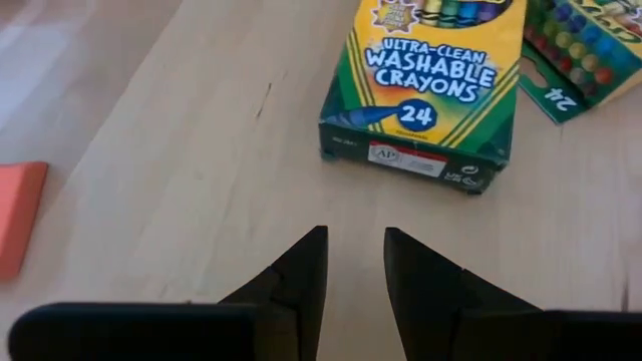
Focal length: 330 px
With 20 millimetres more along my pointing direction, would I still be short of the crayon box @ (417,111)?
Yes.
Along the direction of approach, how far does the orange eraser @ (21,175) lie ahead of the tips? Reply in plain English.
The orange eraser: 36 millimetres.
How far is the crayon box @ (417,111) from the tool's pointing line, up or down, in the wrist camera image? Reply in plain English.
Nudge it 39 millimetres up.
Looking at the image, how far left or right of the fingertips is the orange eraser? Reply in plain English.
Estimate: 142 millimetres to the left.
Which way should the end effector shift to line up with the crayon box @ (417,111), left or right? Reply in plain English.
My answer: right.
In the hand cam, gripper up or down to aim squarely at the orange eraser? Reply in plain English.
In the picture, up.
